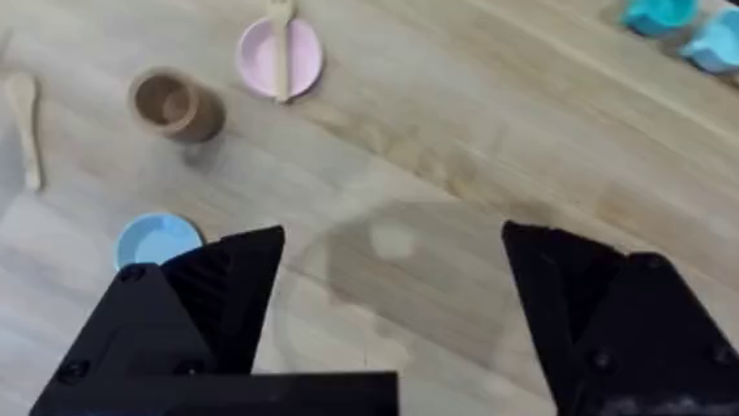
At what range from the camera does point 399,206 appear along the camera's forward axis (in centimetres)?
46.5

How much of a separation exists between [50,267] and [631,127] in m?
0.58

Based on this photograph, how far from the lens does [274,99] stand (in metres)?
0.47

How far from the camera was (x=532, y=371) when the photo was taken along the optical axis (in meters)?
0.46

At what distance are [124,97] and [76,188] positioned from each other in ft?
0.32

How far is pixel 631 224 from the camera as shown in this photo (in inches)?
18.58

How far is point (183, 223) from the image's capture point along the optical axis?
0.45m

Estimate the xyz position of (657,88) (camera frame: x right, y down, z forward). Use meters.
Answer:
(0.298, -0.124, 0.478)

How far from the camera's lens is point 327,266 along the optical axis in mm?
461

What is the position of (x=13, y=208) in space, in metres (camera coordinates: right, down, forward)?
(-0.328, 0.000, 0.454)

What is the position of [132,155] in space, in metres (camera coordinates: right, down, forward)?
(-0.223, -0.049, 0.459)

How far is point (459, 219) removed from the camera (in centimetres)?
46.7

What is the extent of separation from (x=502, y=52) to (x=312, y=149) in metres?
0.21

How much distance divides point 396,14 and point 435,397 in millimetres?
377

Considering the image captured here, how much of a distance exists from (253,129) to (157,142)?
9.1cm

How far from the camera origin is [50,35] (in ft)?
1.51

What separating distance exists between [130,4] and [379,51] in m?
0.24

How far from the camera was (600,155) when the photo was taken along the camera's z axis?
1.553 feet
